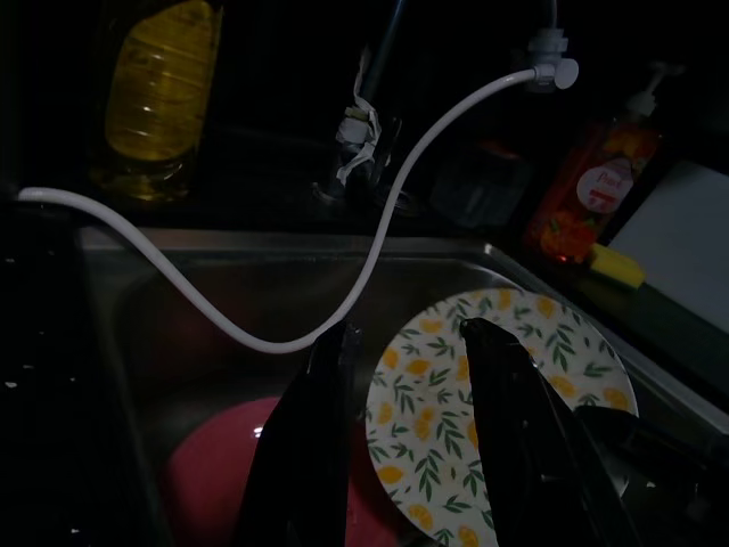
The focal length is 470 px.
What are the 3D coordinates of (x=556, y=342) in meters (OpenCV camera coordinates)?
(0.134, 0.050, 0.332)

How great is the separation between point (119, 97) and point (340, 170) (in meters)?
0.191

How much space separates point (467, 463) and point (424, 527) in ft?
0.172

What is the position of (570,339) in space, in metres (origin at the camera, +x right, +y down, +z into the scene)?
(0.143, 0.048, 0.330)

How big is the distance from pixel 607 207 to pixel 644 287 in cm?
17.0

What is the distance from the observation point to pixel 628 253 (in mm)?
741

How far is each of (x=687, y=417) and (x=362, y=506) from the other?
0.349 metres

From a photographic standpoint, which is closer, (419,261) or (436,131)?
(436,131)

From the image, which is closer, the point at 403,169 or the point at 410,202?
the point at 403,169

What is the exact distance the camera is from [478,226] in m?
0.644

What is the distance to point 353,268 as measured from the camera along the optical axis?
50.3 cm

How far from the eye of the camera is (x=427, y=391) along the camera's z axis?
36.1 cm

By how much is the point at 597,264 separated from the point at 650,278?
5.43 inches

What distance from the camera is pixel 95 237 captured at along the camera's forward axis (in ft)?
1.116

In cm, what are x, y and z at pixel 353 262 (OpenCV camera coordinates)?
(-1.7, -1.0, 50.0)

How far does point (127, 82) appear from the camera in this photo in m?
0.342

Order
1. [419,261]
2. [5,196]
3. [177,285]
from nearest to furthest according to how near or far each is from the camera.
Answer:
[5,196] < [177,285] < [419,261]

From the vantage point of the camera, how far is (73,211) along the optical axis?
1.080 feet

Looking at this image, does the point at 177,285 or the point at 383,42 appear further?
the point at 383,42

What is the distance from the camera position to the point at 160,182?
386mm

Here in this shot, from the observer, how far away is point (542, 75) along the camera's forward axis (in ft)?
1.421

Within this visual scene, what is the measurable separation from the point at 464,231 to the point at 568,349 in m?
0.317

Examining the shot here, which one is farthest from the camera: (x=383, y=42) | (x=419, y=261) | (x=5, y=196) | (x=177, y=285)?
(x=419, y=261)
